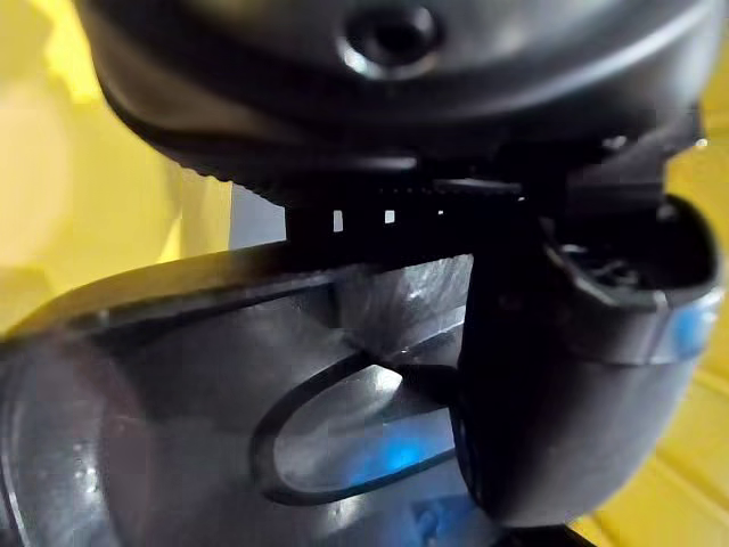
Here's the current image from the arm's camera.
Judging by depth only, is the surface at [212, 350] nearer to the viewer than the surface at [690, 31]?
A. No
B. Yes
A
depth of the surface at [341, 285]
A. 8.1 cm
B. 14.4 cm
A
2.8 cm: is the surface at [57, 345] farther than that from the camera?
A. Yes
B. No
A
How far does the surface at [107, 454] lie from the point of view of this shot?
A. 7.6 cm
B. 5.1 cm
A
